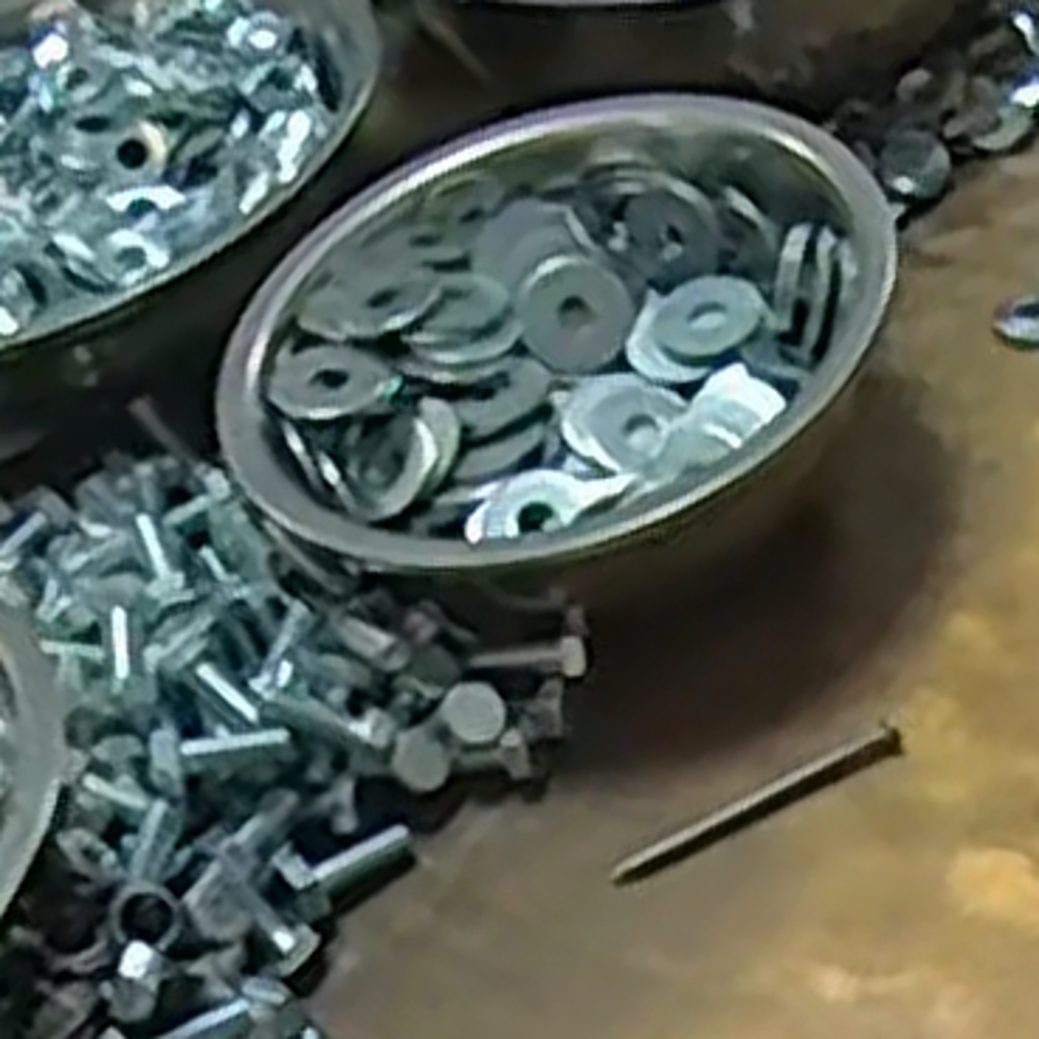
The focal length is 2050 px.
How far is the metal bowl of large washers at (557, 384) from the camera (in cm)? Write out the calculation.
Opposite edges: (223, 354), (875, 350)
Physical size ≈ 17.3 cm
Size in the image = √((875 − 223)² + (354 − 350)²) = 652 px
Distance from the camera = focal length × physical size ÷ size in the image = 2050 × 17.3 ÷ 652 = 54.4 cm
